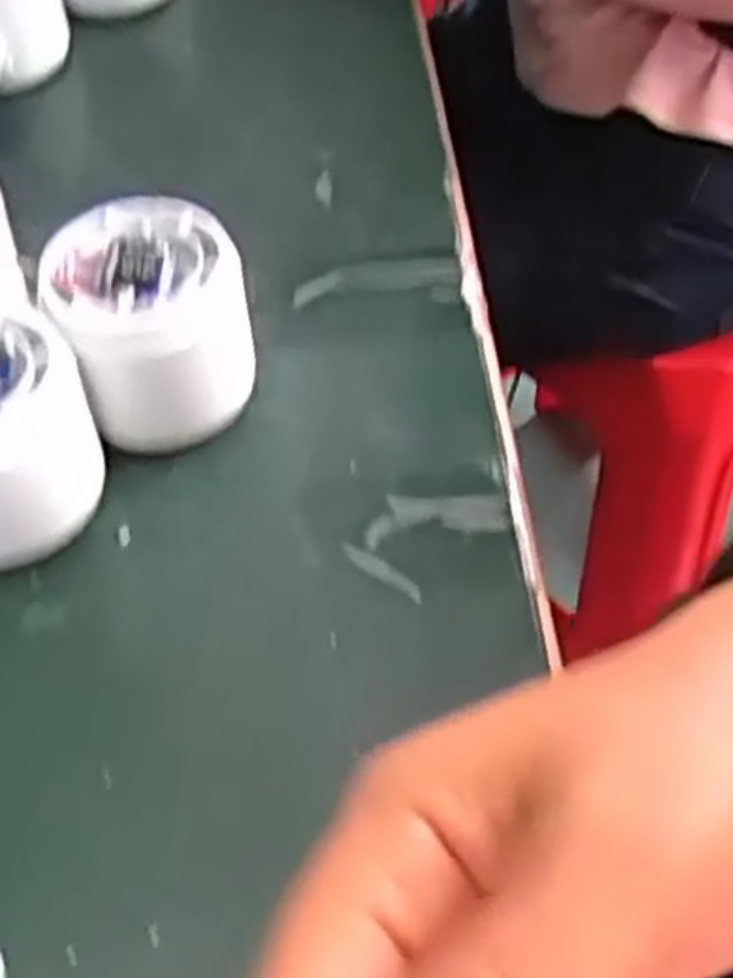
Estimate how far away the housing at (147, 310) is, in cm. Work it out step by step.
Edges: (147, 195), (147, 454)
True size ≈ 7.8 cm
Size in the image = 454 - 195 = 259 px
Focal length ≈ 1180 px
Depth = focal length × true size / size in the image = 1180 × 7.8 / 259 = 35.5 cm
